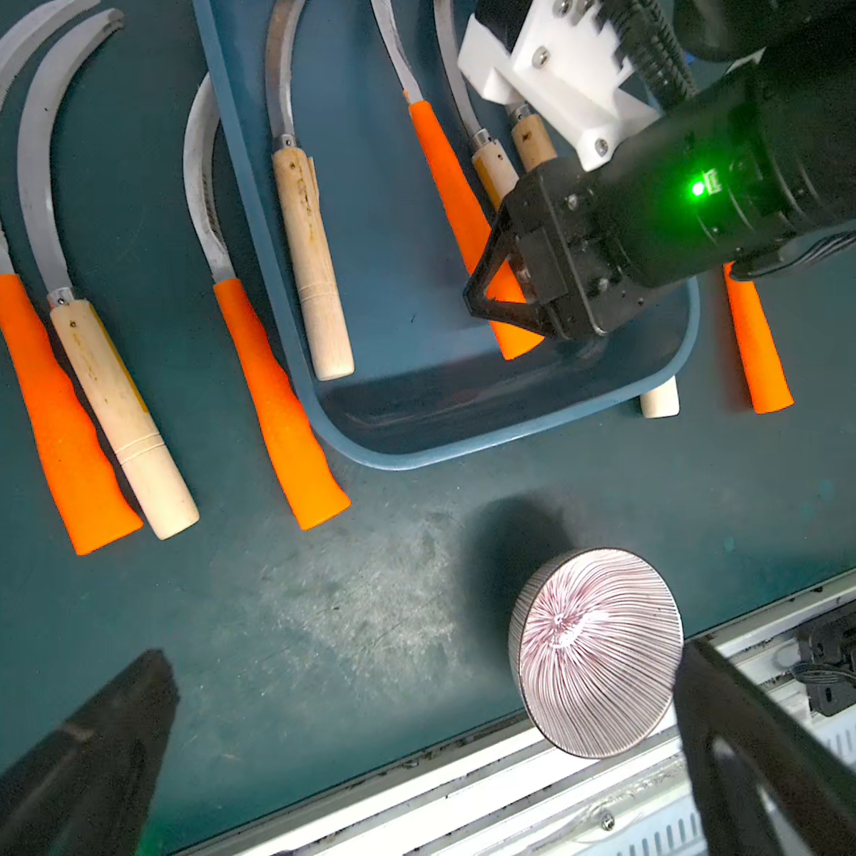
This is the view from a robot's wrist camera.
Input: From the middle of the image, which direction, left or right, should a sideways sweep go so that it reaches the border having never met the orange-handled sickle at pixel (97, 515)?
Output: Right
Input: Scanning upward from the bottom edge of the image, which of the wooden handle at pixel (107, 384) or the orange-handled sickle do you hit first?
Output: The orange-handled sickle
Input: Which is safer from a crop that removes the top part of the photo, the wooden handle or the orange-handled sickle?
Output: The orange-handled sickle
